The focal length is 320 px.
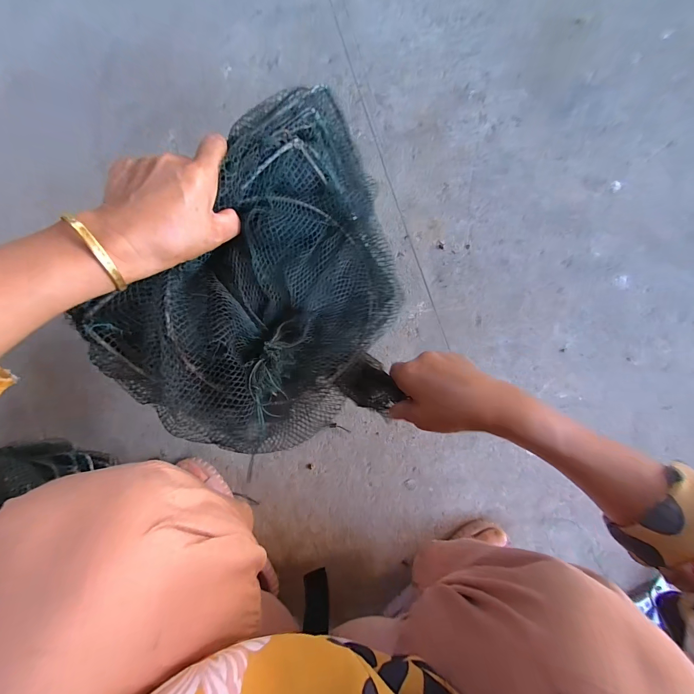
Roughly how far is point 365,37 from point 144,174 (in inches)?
21.19

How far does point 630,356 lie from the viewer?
0.527 m

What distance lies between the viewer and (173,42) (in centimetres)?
55.7

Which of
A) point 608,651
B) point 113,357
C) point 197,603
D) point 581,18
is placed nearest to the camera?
point 608,651

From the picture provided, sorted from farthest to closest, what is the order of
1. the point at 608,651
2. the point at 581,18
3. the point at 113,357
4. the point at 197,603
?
the point at 581,18, the point at 113,357, the point at 197,603, the point at 608,651

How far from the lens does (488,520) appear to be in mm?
530

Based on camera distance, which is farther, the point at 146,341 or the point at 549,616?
the point at 146,341

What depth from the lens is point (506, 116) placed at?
0.546 metres

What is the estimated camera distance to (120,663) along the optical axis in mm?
140

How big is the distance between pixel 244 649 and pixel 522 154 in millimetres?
702

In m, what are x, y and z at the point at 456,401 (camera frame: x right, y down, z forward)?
(0.091, 0.045, 0.270)

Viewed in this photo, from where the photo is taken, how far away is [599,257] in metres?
0.535

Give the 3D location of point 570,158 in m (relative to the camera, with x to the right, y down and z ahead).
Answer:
(0.371, -0.312, 0.539)

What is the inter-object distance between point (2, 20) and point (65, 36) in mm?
126

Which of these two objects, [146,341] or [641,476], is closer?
[641,476]

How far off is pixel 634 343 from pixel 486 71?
51.2 cm

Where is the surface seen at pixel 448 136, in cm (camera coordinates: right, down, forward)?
(17.2, -35.4, 54.7)

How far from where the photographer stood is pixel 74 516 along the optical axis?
15.1 cm

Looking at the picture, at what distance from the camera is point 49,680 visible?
12.7cm

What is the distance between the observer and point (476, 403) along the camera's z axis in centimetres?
26.1

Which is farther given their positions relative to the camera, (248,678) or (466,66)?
(466,66)

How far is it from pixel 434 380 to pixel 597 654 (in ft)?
0.586

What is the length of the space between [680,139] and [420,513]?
2.437 ft
